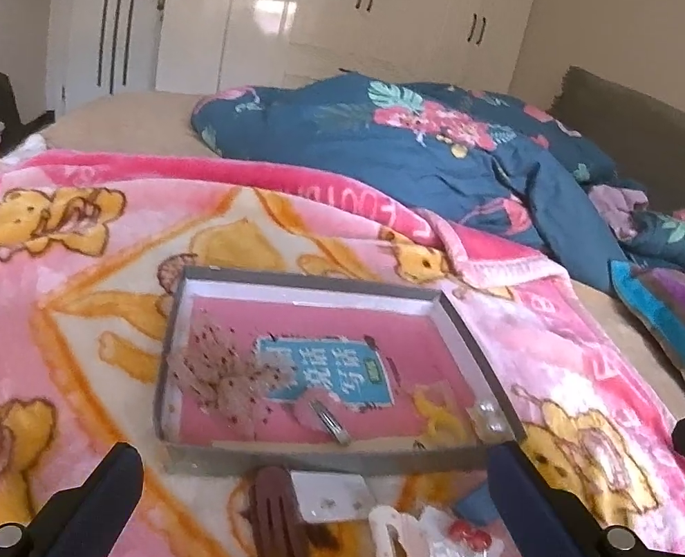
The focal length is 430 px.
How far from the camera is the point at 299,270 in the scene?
0.532 meters

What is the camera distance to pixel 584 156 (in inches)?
47.65

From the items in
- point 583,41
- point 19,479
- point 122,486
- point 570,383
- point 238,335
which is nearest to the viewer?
point 122,486

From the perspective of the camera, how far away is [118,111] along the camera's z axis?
112.3 centimetres

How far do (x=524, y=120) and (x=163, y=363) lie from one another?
4.186 feet

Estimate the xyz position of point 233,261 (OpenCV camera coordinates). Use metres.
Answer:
(-0.134, -0.022, 0.513)

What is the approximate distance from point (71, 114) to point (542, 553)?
56.52 inches

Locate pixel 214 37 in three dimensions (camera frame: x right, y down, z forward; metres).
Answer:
(-0.746, -1.515, 2.244)

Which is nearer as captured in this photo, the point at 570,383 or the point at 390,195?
the point at 570,383

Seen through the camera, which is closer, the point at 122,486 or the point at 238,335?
the point at 122,486

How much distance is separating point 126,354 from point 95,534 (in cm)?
31.1

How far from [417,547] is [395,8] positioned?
2.877m

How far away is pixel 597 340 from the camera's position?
1.947 feet

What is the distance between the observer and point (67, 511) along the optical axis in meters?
0.062

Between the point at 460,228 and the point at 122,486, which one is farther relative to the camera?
the point at 460,228

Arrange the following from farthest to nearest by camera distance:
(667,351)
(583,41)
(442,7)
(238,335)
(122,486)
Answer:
(442,7), (583,41), (667,351), (238,335), (122,486)

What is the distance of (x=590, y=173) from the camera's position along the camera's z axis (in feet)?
3.975

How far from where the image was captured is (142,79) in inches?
107.58

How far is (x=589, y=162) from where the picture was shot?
1.210 metres

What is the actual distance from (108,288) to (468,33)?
2933mm

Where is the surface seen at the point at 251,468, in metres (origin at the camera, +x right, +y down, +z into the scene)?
(-0.063, 0.132, 0.271)

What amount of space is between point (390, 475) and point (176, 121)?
1119 mm

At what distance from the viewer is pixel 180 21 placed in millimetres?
2127
